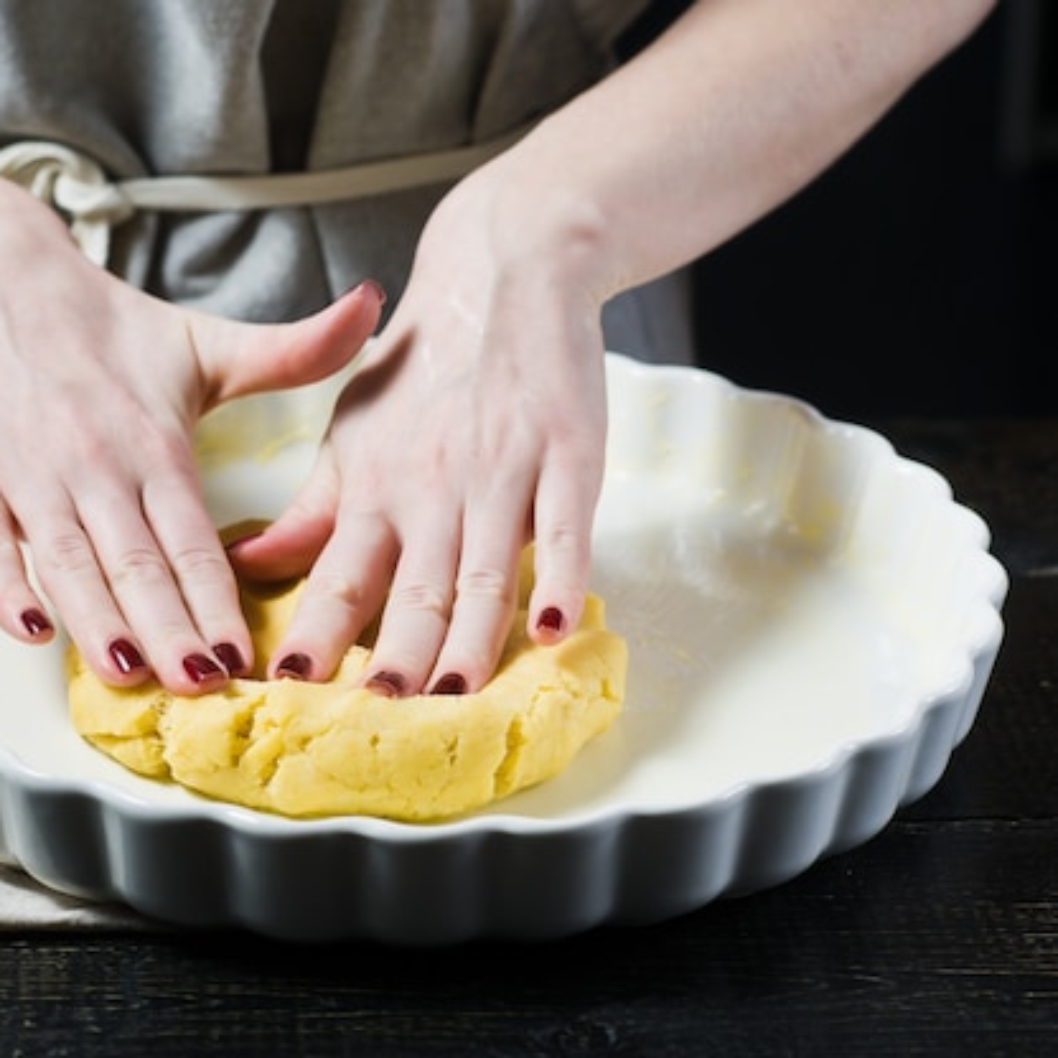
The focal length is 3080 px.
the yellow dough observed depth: 89.2 cm.
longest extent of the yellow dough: 15.5 cm.
